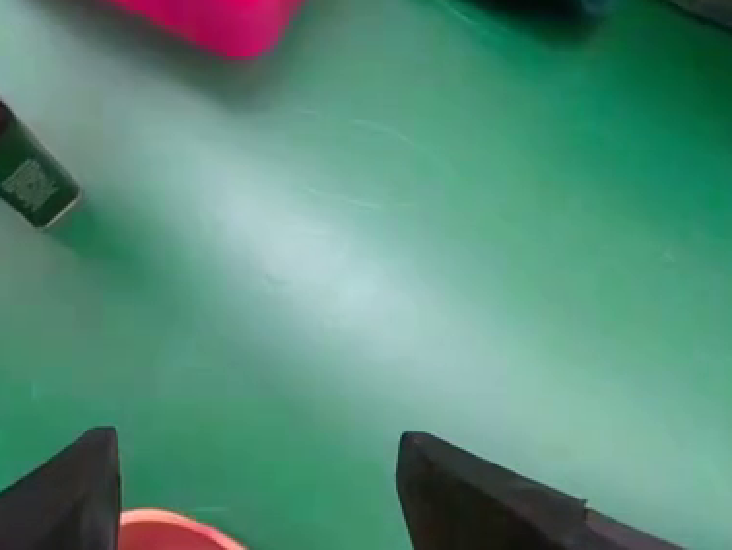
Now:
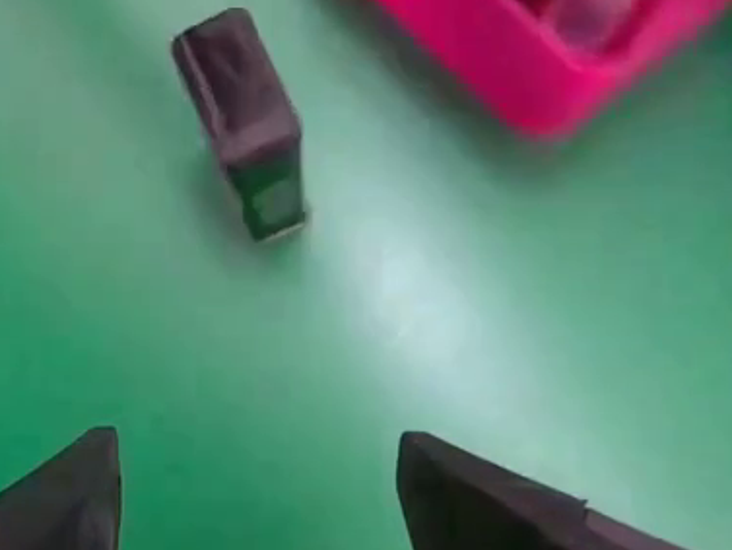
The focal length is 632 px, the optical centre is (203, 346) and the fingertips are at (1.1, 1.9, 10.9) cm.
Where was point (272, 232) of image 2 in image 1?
[52, 214]
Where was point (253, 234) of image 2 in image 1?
[30, 220]
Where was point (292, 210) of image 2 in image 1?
[57, 189]
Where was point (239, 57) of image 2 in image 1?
out of view
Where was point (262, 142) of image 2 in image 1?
out of view
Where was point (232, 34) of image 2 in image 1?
out of view
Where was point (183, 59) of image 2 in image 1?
out of view
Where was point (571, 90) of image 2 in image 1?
[254, 8]
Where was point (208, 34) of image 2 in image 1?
out of view
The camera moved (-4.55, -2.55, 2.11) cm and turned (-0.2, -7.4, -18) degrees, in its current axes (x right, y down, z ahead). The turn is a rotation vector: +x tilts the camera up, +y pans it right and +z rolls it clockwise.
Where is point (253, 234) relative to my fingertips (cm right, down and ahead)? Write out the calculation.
Match in image 1: (30, 220)
Lens distortion: small
Corrected for the turn = (30, 220) rotated by (0.2, 7.4, 18) degrees = (160, 187)
Disparity in x = 160 − 253 = -93 px
Pixels from centre = 160 − 203 = -43 px
Depth = (focal length × move right − pixels from centre × move ahead) / disparity = (632 × (-4.55) − (-43) × 2.11) / (-93) = (-2875.6 − (-90.73)) / (-93) = -2784.87 / (-93) = 29.9 cm
Right of the camera = (x − centre x) × depth / focal length = (253 − 203) × 29.9 / 632 = 2.4 cm
Down from the camera = (y − centre y) × depth / focal length = (234 − 346) × 29.9 / 632 = -5.3 cm
From the fingertips = (right, down, depth) − fingertips = (2.4, -5.3, 29.9) − (1.1, 1.9, 10.9) = (1.3, -7.2, 19.0) cm
Between the fingers? no
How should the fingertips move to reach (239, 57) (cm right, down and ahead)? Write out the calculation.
Match in image 1: out of view, so can't triangulate
Depth ≈ 22.7 cm
Right of the camera = (x − centre x) × depth / focal length = (239 − 203) × 22.7 / 632 = 1.3 cm
Down from the camera = (y − centre y) × depth / focal length = (57 − 346) × 22.7 / 632 = -10.4 cm
From the fingertips = (right, down, depth) − fingertips = (1.3, -10.4, 22.7) − (1.1, 1.9, 10.9) = (0.2, -12.3, 11.8) cm
Between the fingers? no
